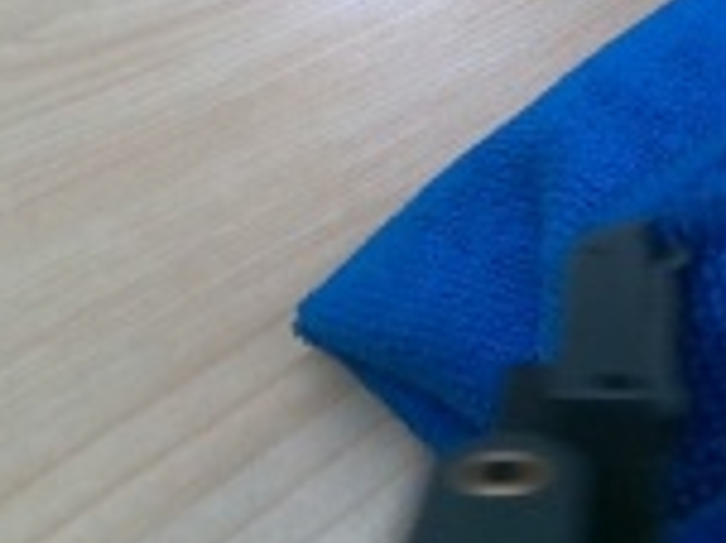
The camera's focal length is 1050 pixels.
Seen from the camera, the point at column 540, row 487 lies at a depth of 7 centimeters.
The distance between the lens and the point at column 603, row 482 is 8 centimeters.
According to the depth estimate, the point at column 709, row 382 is 9 centimeters from the camera.
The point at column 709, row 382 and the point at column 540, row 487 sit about 3 centimeters from each other.
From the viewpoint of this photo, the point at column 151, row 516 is 18 centimeters away.
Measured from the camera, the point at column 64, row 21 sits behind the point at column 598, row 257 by 16 centimeters.
